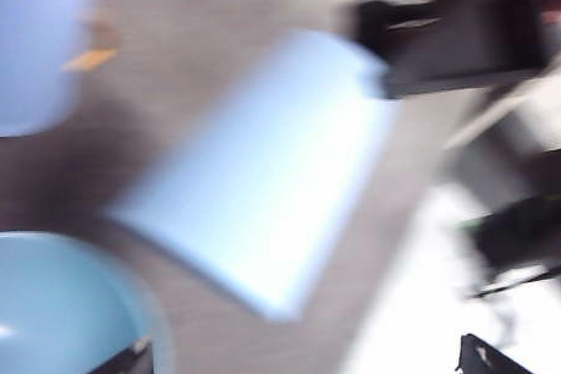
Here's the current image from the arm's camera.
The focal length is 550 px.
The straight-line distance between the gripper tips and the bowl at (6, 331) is 0.214 metres.
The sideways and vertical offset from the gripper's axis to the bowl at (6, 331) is 0.149 metres to the left and 0.077 metres down.
